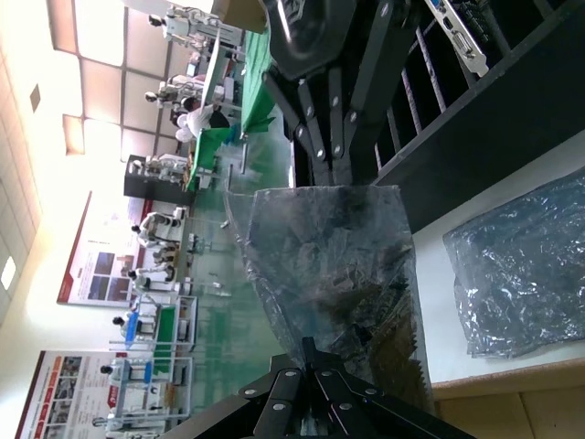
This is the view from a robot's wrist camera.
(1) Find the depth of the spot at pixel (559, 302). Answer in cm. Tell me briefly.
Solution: 36 centimetres, roughly.
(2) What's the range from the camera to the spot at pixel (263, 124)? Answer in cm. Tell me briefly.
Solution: About 195 centimetres from the camera.
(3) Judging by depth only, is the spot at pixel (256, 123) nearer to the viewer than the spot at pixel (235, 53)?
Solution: yes
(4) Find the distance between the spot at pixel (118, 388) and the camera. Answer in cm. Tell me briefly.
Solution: Looks like 576 centimetres.
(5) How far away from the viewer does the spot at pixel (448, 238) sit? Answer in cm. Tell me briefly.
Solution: Roughly 50 centimetres from the viewpoint.
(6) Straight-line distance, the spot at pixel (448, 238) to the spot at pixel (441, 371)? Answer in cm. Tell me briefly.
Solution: Straight line: 18 centimetres.
